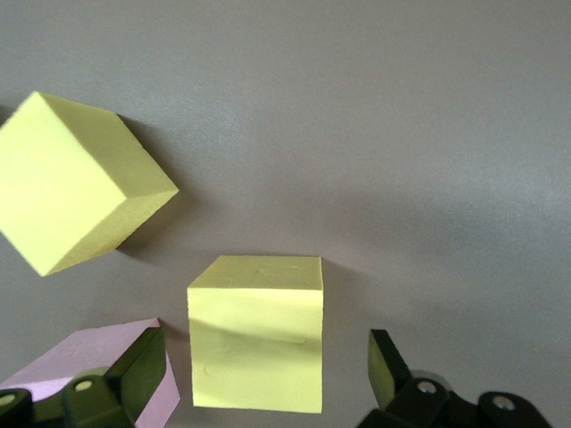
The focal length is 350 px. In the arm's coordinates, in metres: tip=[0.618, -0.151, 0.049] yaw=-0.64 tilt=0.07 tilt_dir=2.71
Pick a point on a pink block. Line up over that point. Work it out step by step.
Pink block: at (92, 348)
Spot straight below the gripper: (266, 348)
Error right in the picture ≈ -0.107 m
Error up in the picture ≈ -0.015 m
Picture right, in the arm's axes = (cos(yaw), sin(yaw)) = (cos(-0.64), sin(-0.64)) = (0.802, -0.597)
Picture up, in the arm's axes = (-sin(yaw), cos(yaw)) = (0.597, 0.802)
Move = error right × picture right + error up × picture up = -0.107 × (0.802, -0.597) + (-0.015) × (0.597, 0.802) = (-0.095, 0.052) m
New position = tip + move = (0.618, -0.151) + (-0.095, 0.052) = (0.523, -0.099) m
Length of the move = √((-0.095)² + 0.052²) = 0.108 m
Lined up before moving (within 0.02 m)? 0.108 ≥ 0.02, so no
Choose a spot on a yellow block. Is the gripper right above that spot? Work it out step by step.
Yellow block: at (82, 185)
Spot straight below the gripper: (266, 348)
Error right in the picture ≈ -0.081 m
Error up in the picture ≈ 0.080 m
Picture right, in the arm's axes = (cos(yaw), sin(yaw)) = (cos(-0.64), sin(-0.64)) = (0.802, -0.597)
Picture up, in the arm's axes = (-sin(yaw), cos(yaw)) = (0.597, 0.802)
Move = error right × picture right + error up × picture up = -0.081 × (0.802, -0.597) + 0.080 × (0.597, 0.802) = (-0.017, 0.113) m
New position = tip + move = (0.618, -0.151) + (-0.017, 0.113) = (0.601, -0.038) m
Length of the move = √((-0.017)² + 0.113²) = 0.114 m
Lined up (within 0.02 m)? 0.114 ≥ 0.02, so no
